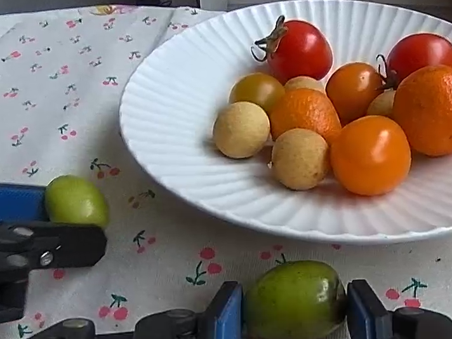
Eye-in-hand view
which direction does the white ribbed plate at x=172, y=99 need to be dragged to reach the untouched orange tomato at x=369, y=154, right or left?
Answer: Right
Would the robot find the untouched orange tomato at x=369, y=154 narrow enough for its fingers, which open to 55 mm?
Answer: Yes
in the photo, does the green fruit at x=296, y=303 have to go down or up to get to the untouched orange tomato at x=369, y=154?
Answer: Up
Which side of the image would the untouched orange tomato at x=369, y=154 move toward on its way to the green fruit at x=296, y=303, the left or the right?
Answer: Left
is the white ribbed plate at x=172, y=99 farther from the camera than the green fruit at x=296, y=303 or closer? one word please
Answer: Farther
